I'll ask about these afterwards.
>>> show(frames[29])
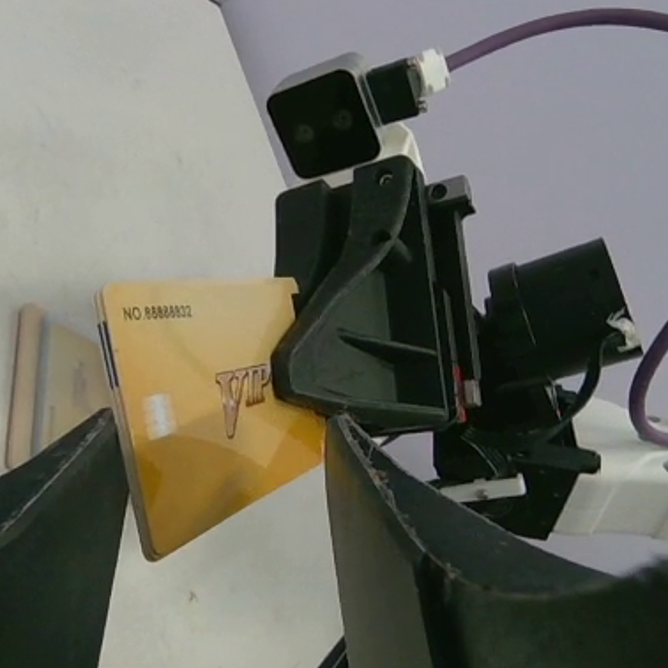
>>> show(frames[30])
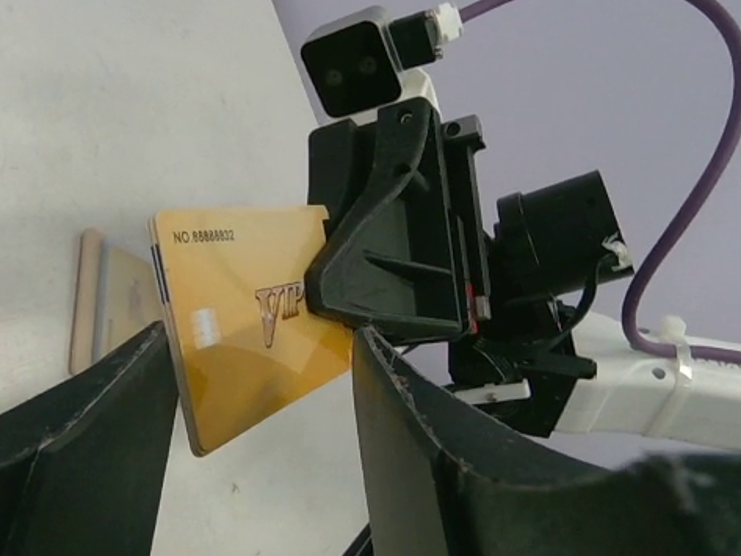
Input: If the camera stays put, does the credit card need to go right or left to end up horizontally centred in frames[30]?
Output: right
